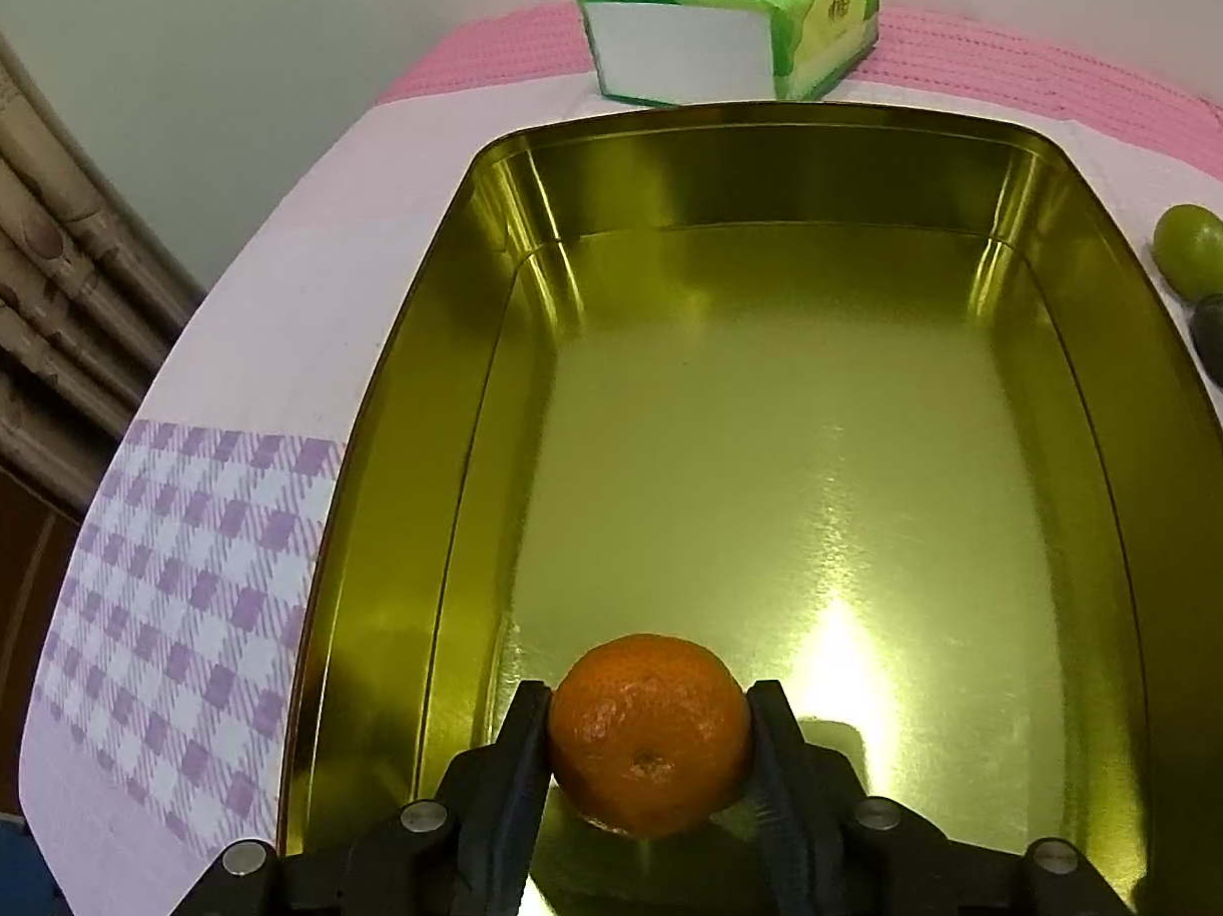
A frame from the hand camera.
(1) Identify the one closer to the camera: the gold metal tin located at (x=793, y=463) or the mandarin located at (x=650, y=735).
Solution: The mandarin.
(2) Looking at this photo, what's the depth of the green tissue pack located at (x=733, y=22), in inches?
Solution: Around 6.9 inches.
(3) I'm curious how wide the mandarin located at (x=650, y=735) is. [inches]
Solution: Around 1.4 inches.
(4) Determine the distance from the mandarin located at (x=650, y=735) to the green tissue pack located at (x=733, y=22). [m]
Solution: Around 0.247 metres.
